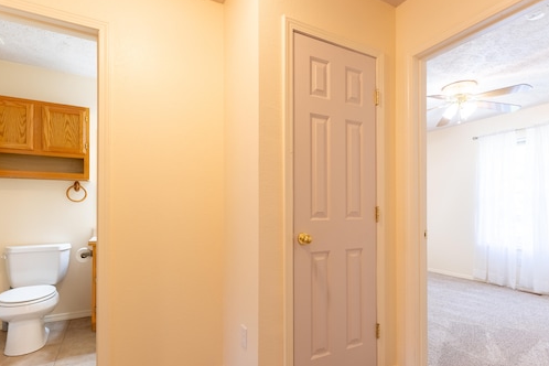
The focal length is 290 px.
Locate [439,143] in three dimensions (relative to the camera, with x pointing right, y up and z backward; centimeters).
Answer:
(286, 66, -509)

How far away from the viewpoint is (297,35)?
166cm

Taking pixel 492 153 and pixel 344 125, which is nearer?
pixel 344 125

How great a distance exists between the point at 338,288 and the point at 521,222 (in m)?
3.75

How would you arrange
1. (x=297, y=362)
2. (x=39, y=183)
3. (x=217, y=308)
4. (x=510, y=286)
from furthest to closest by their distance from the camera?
(x=510, y=286), (x=39, y=183), (x=217, y=308), (x=297, y=362)

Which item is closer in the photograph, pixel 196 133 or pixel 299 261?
pixel 299 261

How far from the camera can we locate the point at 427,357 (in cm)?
180

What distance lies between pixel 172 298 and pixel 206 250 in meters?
0.34

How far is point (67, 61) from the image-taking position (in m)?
2.72

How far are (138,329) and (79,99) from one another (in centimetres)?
243

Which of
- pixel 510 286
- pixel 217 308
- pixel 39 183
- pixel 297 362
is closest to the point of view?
pixel 297 362

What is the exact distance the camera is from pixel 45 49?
2.53 metres

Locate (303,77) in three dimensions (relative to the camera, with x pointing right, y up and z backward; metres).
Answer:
(0.16, 0.58, -1.66)

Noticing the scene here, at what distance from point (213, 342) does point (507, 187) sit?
14.5ft

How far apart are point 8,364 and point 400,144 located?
10.1 ft

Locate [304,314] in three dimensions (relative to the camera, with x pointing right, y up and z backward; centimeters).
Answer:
(17, -73, -155)

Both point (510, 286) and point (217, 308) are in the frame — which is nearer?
point (217, 308)

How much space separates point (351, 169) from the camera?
177 cm

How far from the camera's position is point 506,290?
380 centimetres

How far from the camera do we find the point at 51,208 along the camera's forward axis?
9.12 ft

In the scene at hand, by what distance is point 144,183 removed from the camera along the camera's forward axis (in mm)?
1709

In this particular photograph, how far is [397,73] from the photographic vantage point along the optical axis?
199 centimetres

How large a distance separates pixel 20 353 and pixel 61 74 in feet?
8.12
